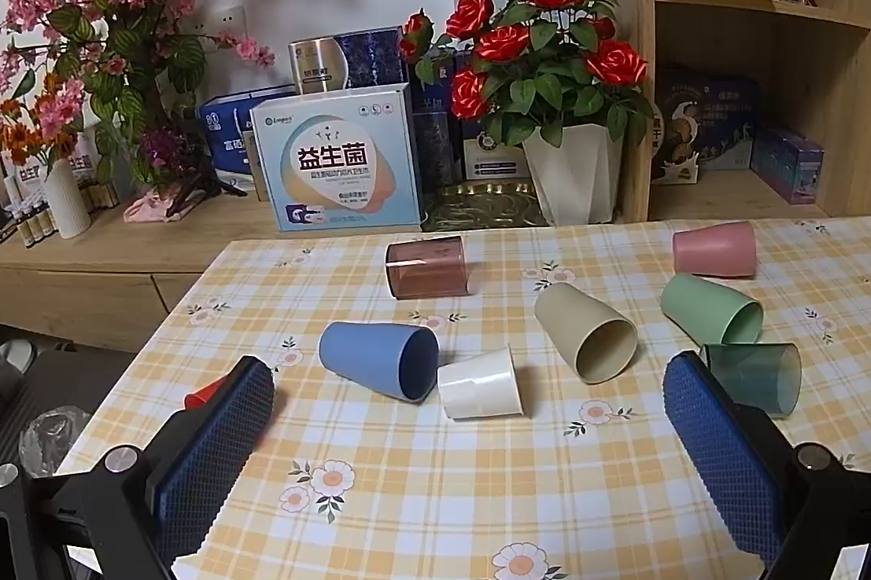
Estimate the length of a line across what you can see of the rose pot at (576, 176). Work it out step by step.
Physical size ≈ 13.4 cm
Edge pixels: (532, 178), (618, 171)
Size in the image = sqrt((618 - 532)^2 + (178 - 171)^2) = 86 px
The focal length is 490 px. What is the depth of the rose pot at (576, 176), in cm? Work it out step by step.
Depth = focal length * physical size / size in the image = 490 * 13.4 / 86 = 76.3 cm
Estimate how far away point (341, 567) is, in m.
0.279
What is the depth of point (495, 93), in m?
0.631
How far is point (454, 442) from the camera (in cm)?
38.9
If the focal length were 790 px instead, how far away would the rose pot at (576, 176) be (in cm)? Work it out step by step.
Depth = focal length * physical size / size in the image = 790 * 13.4 / 86 = 123.1 cm
